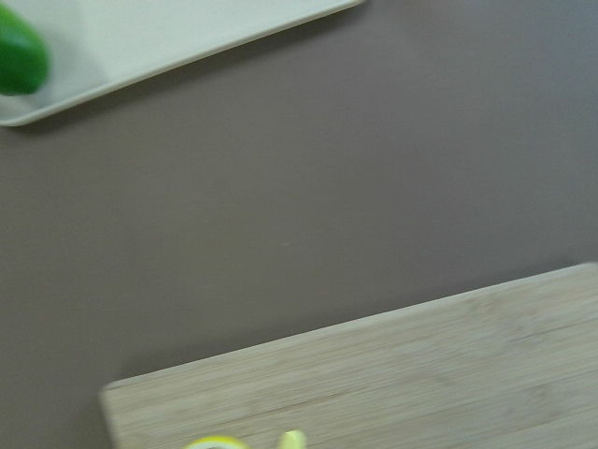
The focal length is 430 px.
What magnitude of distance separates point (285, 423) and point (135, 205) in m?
0.17

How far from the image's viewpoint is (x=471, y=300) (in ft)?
0.91

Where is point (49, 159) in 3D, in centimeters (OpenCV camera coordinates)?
(-17.1, -4.6, 29.7)

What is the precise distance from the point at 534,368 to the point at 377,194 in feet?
0.48

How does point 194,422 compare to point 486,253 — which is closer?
point 194,422

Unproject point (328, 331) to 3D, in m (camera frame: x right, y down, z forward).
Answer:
(0.018, 0.066, 0.274)

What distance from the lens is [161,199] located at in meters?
0.30

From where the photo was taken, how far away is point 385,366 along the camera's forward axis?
0.887 ft

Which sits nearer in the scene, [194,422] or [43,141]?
[194,422]

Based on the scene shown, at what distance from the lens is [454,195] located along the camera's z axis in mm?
299

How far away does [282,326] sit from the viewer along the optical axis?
0.29m

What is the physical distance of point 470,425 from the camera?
0.27 metres

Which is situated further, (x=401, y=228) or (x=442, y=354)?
(x=401, y=228)

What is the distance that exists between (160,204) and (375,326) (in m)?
0.16

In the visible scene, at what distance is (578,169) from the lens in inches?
11.88

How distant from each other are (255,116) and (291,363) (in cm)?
16.7

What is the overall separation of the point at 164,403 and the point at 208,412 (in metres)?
0.03

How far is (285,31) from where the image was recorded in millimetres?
310

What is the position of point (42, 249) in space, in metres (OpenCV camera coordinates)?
(-0.172, 0.015, 0.291)

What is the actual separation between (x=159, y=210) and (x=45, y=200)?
7.8 cm

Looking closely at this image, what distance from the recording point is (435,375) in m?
0.27
